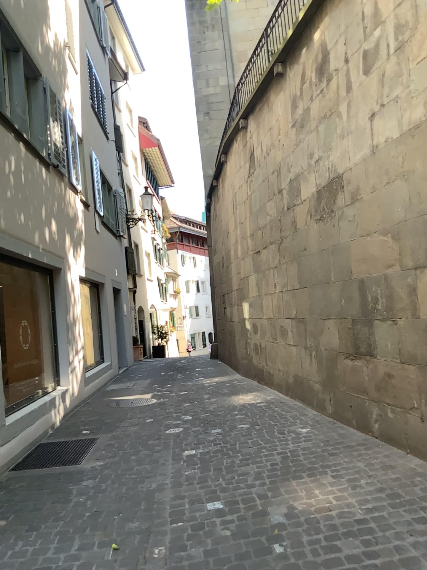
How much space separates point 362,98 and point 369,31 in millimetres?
504

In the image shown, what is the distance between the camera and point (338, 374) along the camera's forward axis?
4633 mm

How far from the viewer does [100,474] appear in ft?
12.7

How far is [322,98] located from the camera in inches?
186

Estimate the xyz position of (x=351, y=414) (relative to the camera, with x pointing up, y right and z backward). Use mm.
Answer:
(-1203, 1262, -4367)

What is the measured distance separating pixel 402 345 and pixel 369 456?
87cm

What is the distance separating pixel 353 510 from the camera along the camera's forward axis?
275 centimetres

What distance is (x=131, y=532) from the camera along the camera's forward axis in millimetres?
2826

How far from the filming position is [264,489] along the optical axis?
3.19 m

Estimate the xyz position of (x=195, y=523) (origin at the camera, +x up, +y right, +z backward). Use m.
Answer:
(-1.44, -0.11, -2.86)

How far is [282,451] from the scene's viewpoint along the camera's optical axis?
3902 mm

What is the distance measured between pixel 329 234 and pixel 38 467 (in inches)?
137

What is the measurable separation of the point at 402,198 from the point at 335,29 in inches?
77.9

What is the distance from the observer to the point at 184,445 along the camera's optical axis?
4430mm

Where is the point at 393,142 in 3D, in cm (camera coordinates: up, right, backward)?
(105, 134, -354)

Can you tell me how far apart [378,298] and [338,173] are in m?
1.30

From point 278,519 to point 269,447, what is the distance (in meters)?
1.30

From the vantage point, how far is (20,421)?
15.4ft
